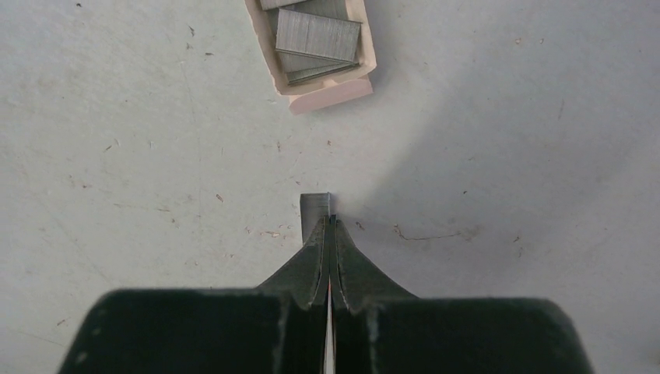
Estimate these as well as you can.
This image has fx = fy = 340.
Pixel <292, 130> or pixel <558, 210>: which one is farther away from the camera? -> pixel <558, 210>
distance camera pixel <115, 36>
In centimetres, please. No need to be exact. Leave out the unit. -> 11
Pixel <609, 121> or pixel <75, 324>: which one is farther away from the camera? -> pixel <75, 324>
